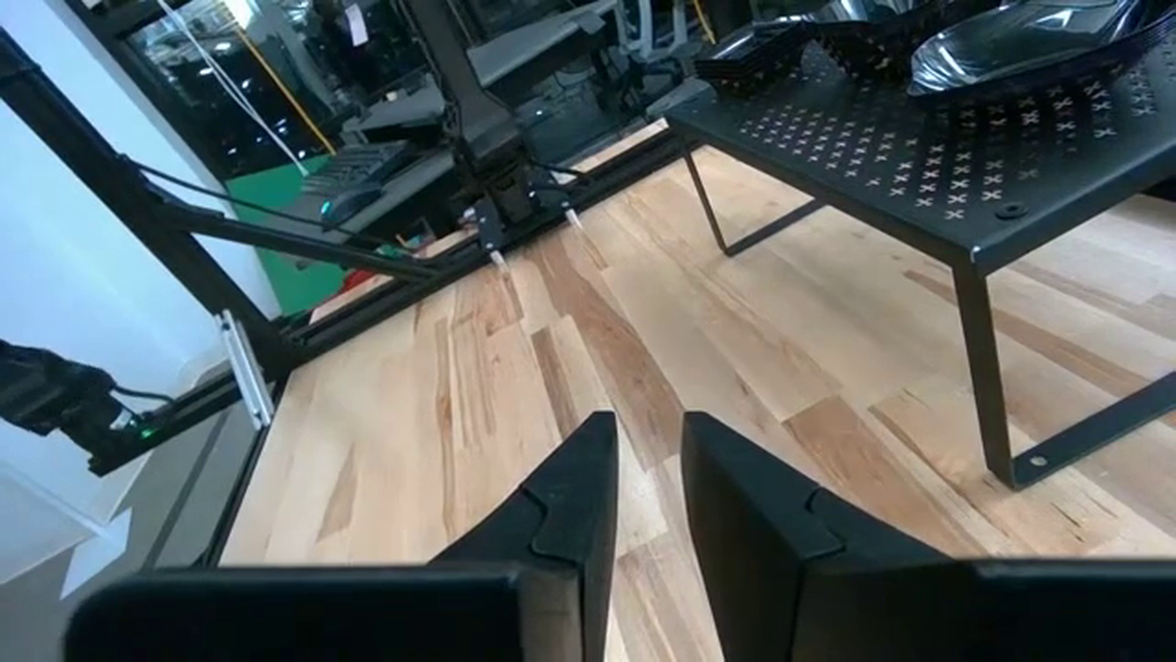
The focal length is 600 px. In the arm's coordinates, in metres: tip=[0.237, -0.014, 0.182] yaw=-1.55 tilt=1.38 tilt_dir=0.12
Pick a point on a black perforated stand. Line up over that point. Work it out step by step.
Black perforated stand: pixel (974, 181)
Where the gripper would land: below the image
Offset right in the image ≈ 0.121 m
Offset up in the image ≈ 0.145 m
Image right, in the arm's axes = (cos(yaw), sin(yaw)) = (cos(-1.55), sin(-1.55)) = (0.021, -1.000)
Image up, in the arm's axes = (-sin(yaw), cos(yaw)) = (1.000, 0.021)
Move = offset right × image right + offset up × image up = 0.121 × (0.021, -1.000) + 0.145 × (1.000, 0.021) = (0.148, -0.118) m
Goal = tip + move = (0.237, -0.014) + (0.148, -0.118) = (0.385, -0.132) m
Length of the move = √(0.148² + (-0.118)²) = 0.189 m
Lined up before moving (within 0.02 m)? 0.189 ≥ 0.02, so no
